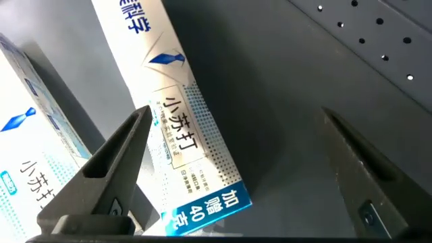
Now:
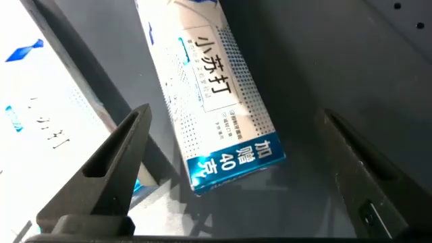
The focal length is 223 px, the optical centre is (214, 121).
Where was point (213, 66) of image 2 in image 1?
[180, 124]
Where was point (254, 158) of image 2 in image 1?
[221, 207]
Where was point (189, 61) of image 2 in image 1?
[157, 122]
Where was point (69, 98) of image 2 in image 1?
[57, 159]
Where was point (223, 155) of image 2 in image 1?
[193, 207]
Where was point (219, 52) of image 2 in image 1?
[186, 110]
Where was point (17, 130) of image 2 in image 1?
[11, 193]
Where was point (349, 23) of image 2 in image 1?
[317, 58]
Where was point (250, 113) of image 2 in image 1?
[216, 165]
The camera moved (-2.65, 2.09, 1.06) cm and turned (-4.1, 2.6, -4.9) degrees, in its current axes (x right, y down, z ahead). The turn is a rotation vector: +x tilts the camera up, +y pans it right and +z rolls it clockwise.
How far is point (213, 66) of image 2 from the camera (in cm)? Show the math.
In image 1: (180, 124)
Lens distortion: small
Corrected for the turn = (180, 124) rotated by (4.1, -2.6, 4.9) degrees = (170, 105)
Shift in x = 170 - 213 = -43 px
Pixels from centre = 170 - 214 = -44 px
Depth = (focal length * move right - pixels from centre * move ahead) / shift = (223 * (-2.65) - (-44) * 1.06) / (-43) = (-590.95 - (-46.64)) / (-43) = -544.31 / (-43) = 12.7 cm
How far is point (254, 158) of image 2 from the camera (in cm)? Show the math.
In image 1: (221, 207)
Lens distortion: small
Corrected for the turn = (221, 207) rotated by (4.1, -2.6, 4.9) degrees = (204, 189)
Shift in x = 204 - 254 = -50 px
Pixels from centre = 204 - 214 = -10 px
Depth = (focal length * move right - pixels from centre * move ahead) / shift = (223 * (-2.65) - (-10) * 1.06) / (-50) = (-590.95 - (-10.6)) / (-50) = -580.35 / (-50) = 11.6 cm
